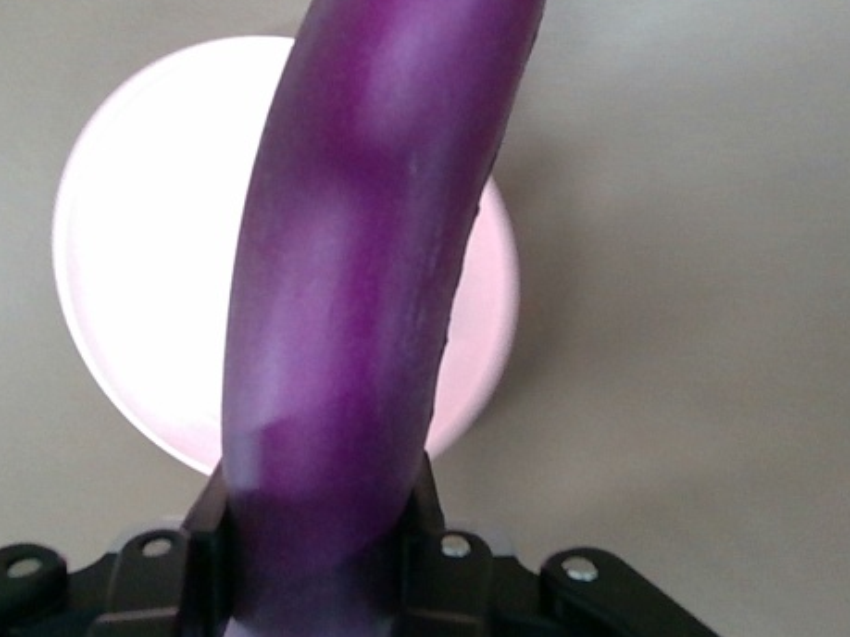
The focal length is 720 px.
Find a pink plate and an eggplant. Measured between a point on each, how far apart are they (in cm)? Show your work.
Pink plate: pixel (160, 167), depth ≈ 31.1 cm
Eggplant: pixel (393, 99), depth ≈ 9.8 cm
Gap in the image plane ≈ 9.4 cm
Depth gap = 31.1 − 9.8 = 21.3 cm
Total distance = √(gap in the image plane² + depth gap²) = √(9.4² + 21.3²) = 23.3 cm
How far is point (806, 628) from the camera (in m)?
0.312
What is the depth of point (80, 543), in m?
0.378
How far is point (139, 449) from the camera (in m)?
0.357
